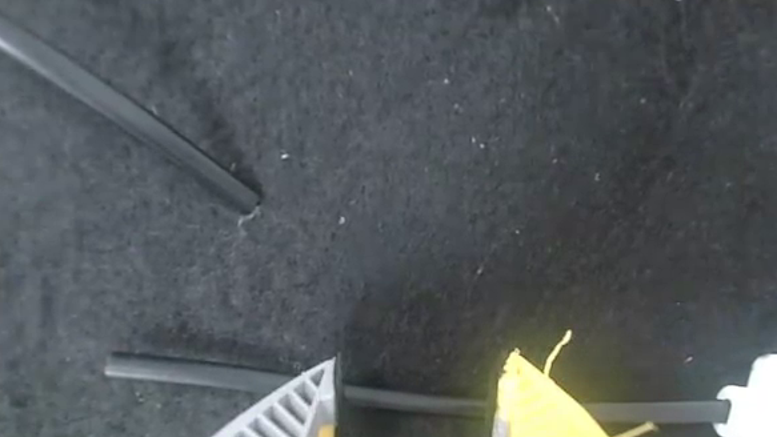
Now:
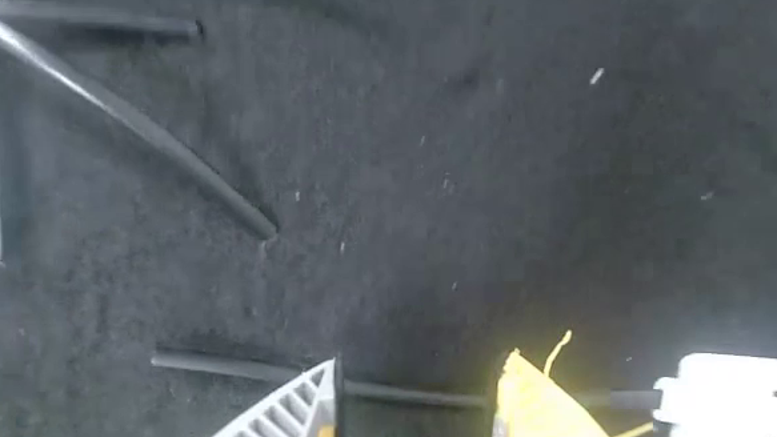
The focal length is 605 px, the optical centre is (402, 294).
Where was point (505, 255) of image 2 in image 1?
[542, 233]
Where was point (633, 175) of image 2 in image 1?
[708, 132]
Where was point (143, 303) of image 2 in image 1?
[97, 292]
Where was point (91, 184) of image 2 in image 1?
[23, 142]
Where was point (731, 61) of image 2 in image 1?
out of view
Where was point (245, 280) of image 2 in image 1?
[222, 264]
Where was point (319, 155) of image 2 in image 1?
[311, 104]
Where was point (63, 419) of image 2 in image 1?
[12, 427]
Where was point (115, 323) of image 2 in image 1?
[65, 316]
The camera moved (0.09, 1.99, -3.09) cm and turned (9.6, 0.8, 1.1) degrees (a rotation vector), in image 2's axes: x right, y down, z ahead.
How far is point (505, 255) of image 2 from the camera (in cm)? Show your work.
Match in image 1: (542, 233)
Lens distortion: small
Corrected for the turn = (542, 233) rotated by (-9.6, -0.8, -1.1) degrees = (532, 332)
Disparity in y = 332 − 255 = 77 px
Pixels from centre = 332 − 294 = 38 px
Depth = (focal length × move down − pixels from centre × move ahead) ÷ disparity = (605 × 1.99 − 38 × (-3.09)) ÷ 77 = (1203.95 − (-117.42)) ÷ 77 = 1321.37 ÷ 77 = 17.2 cm
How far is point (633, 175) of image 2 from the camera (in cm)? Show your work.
Match in image 1: (708, 132)
Lens distortion: small
Corrected for the turn = (708, 132) rotated by (-9.6, -0.8, -1.1) degrees = (686, 232)
Disparity in y = 232 − 175 = 57 px
Pixels from centre = 232 − 294 = -62 px
Depth = (focal length × move down − pixels from centre × move ahead) ÷ disparity = (605 × 1.99 − (-62) × (-3.09)) ÷ 57 = (1203.95 − 191.58) ÷ 57 = 1012.37 ÷ 57 = 17.8 cm
